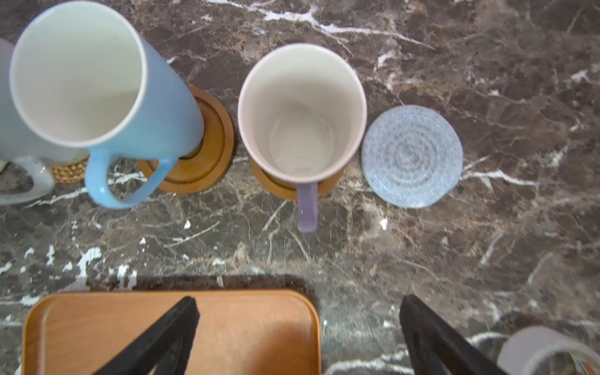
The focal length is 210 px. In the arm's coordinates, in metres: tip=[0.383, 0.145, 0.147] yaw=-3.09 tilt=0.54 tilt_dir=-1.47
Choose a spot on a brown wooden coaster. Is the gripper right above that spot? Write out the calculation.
Brown wooden coaster: at (201, 167)
Where the gripper would land: (299, 246)
Error right in the image ≈ -0.106 m
Error up in the image ≈ 0.080 m
Image right, in the arm's axes = (cos(yaw), sin(yaw)) = (cos(-3.09), sin(-3.09)) = (-0.999, -0.052)
Image up, in the arm's axes = (-sin(yaw), cos(yaw)) = (0.052, -0.999)
Move = error right × image right + error up × image up = -0.106 × (-0.999, -0.052) + 0.080 × (0.052, -0.999) = (0.110, -0.074) m
New position = tip + move = (0.383, 0.145) + (0.110, -0.074) = (0.493, 0.071) m
Length of the move = √(0.110² + (-0.074)²) = 0.133 m
Lined up (within 0.02 m)? 0.133 ≥ 0.02, so no
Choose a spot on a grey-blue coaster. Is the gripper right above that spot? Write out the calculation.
Grey-blue coaster: at (411, 154)
Where the gripper would land: (299, 246)
Error right in the image ≈ 0.120 m
Error up in the image ≈ 0.093 m
Image right, in the arm's axes = (cos(yaw), sin(yaw)) = (cos(-3.09), sin(-3.09)) = (-0.999, -0.052)
Image up, in the arm's axes = (-sin(yaw), cos(yaw)) = (0.052, -0.999)
Move = error right × image right + error up × image up = 0.120 × (-0.999, -0.052) + 0.093 × (0.052, -0.999) = (-0.115, -0.099) m
New position = tip + move = (0.383, 0.145) + (-0.115, -0.099) = (0.268, 0.046) m
Length of the move = √((-0.115)² + (-0.099)²) = 0.152 m
Lined up (within 0.02 m)? 0.152 ≥ 0.02, so no
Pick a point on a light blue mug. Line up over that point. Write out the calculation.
Light blue mug: at (101, 97)
Where the gripper would land: (299, 246)
Error right in the image ≈ -0.159 m
Error up in the image ≈ 0.123 m
Image right, in the arm's axes = (cos(yaw), sin(yaw)) = (cos(-3.09), sin(-3.09)) = (-0.999, -0.052)
Image up, in the arm's axes = (-sin(yaw), cos(yaw)) = (0.052, -0.999)
Move = error right × image right + error up × image up = -0.159 × (-0.999, -0.052) + 0.123 × (0.052, -0.999) = (0.165, -0.115) m
New position = tip + move = (0.383, 0.145) + (0.165, -0.115) = (0.548, 0.030) m
Length of the move = √(0.165² + (-0.115)²) = 0.201 m
Already lined up (within 0.02 m)? 0.201 ≥ 0.02, so no
